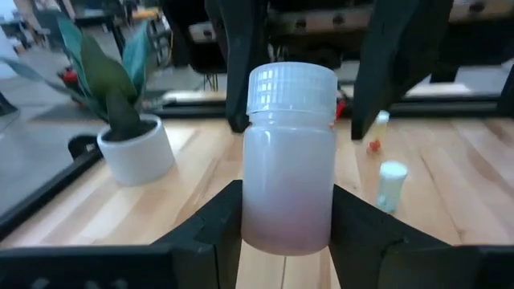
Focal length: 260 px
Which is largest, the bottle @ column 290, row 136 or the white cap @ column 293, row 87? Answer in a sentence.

In reality, between the bottle @ column 290, row 136 and the white cap @ column 293, row 87, the bigger object is the bottle.

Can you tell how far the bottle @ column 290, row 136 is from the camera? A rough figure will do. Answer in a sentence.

From the lens, the bottle @ column 290, row 136 is about 8 cm away.

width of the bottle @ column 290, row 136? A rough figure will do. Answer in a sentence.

The width of the bottle @ column 290, row 136 is 3 cm.

